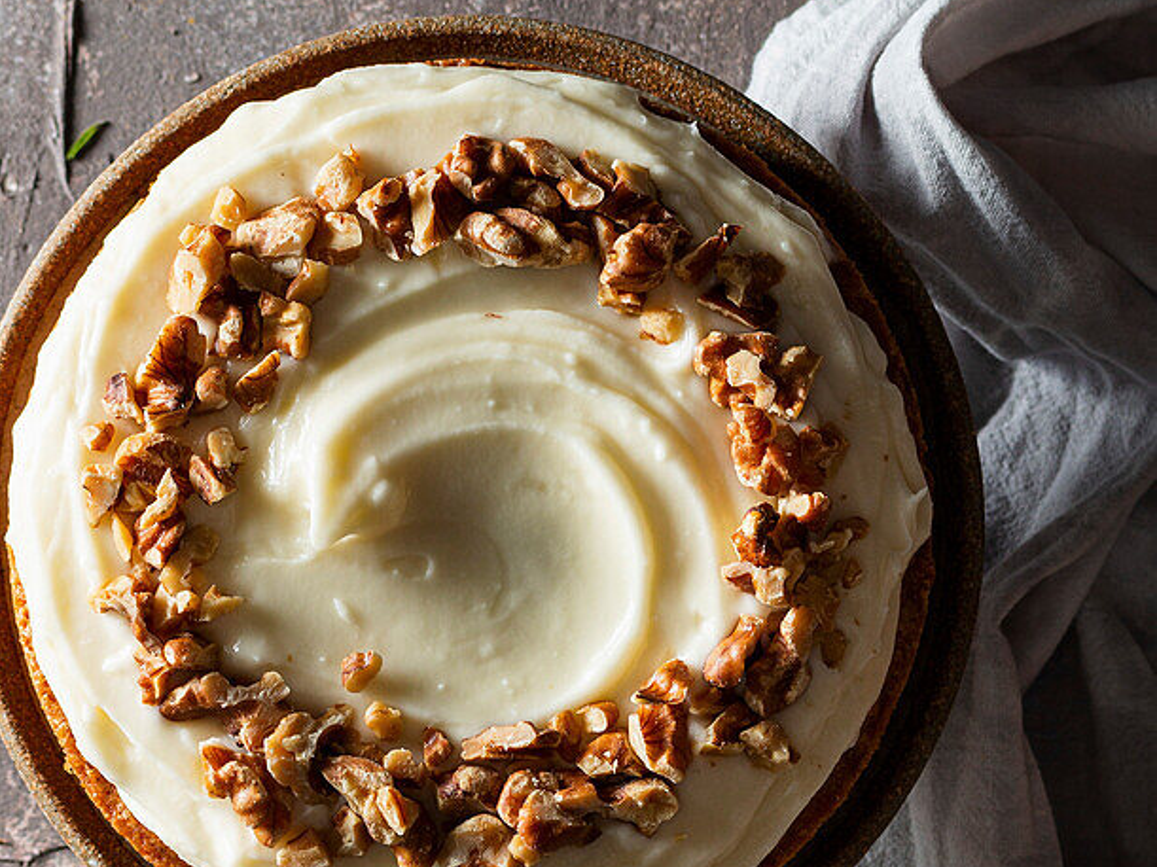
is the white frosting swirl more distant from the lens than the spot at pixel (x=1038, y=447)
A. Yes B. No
B
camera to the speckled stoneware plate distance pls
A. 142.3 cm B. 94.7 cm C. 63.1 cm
C
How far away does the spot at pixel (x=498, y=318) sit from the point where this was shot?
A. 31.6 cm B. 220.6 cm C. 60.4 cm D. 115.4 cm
C
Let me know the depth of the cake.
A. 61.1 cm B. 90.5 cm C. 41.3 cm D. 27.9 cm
A
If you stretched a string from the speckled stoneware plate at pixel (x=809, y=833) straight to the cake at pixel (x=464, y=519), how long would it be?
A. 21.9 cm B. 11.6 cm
B
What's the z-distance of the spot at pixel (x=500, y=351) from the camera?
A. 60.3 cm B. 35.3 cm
A
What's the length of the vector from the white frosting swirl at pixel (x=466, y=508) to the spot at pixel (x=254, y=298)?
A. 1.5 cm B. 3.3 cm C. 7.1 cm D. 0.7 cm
C
